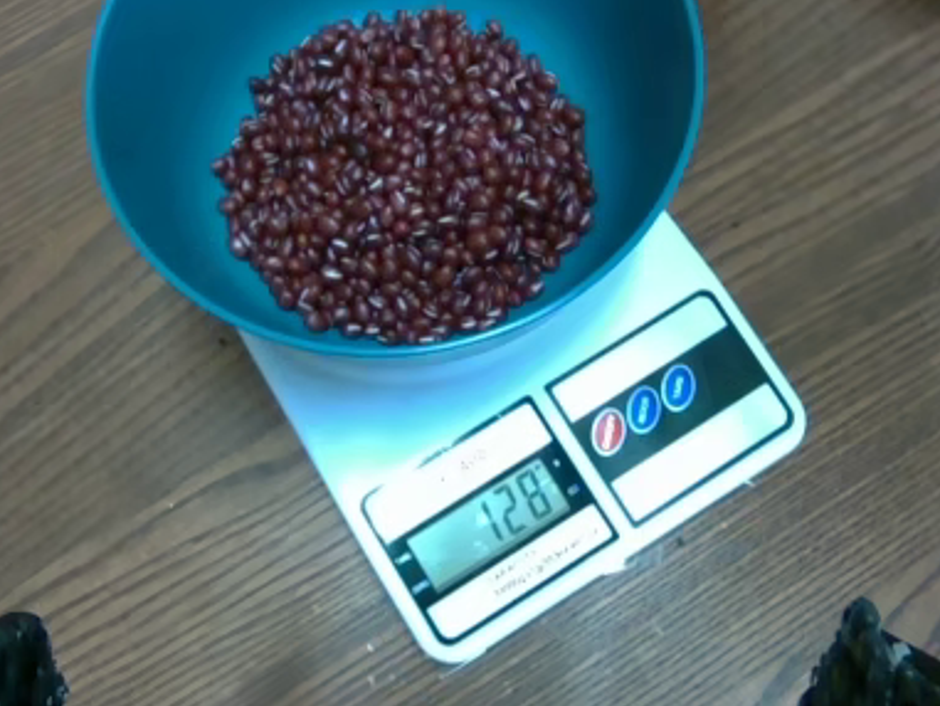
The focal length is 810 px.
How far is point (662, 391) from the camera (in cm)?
27.3
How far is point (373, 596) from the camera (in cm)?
27.6
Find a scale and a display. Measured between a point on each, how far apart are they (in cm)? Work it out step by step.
Scale: at (514, 457), depth ≈ 26.8 cm
Display: at (509, 512), depth ≈ 26.5 cm
Difference in the image plane ≈ 1.8 cm
Depth difference = 26.8 - 26.5 = 0.3 cm
Distance = √(difference in the image plane² + depth difference²) = √(1.8² + 0.3²) = 1.8 cm
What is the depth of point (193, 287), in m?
0.211
